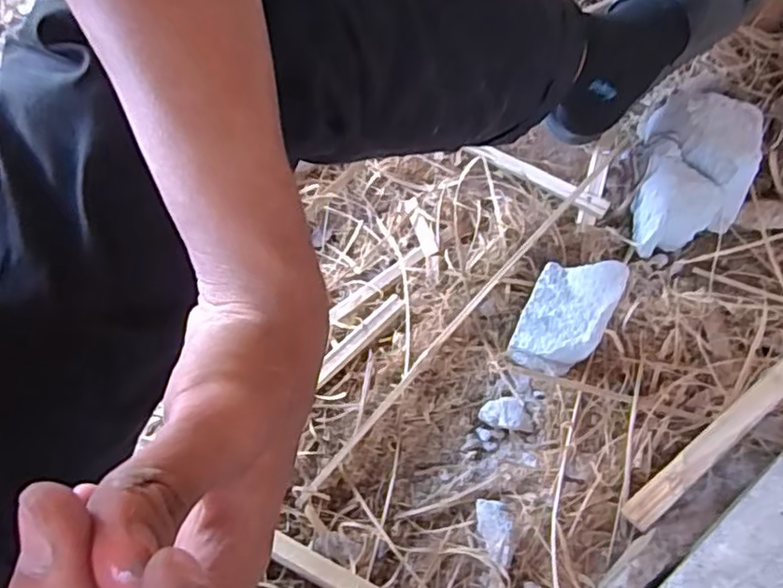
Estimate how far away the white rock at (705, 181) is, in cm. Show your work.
Endpoints: (683, 88), (682, 248)
Physical size ≈ 17.6 cm
Size in the image = sqrt((683 - 682)^2 + (248 - 88)^2) = 160 px
Focal length ≈ 640 px
Distance from the camera = focal length * physical size / size in the image = 640 * 17.6 / 160 = 70.4 cm
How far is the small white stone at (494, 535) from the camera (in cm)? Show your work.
Endpoints: (498, 500), (497, 569)
Physical size ≈ 5.7 cm
Size in the image = sqrt((498 - 497)^2 + (569 - 500)^2) = 69 px
Distance from the camera = focal length * physical size / size in the image = 640 * 5.7 / 69 = 52.9 cm
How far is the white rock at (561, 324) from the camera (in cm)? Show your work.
Endpoints: (603, 260), (548, 373)
Physical size ≈ 11.6 cm
Size in the image = sqrt((603 - 548)^2 + (373 - 260)^2) = 126 px
Distance from the camera = focal length * physical size / size in the image = 640 * 11.6 / 126 = 58.9 cm
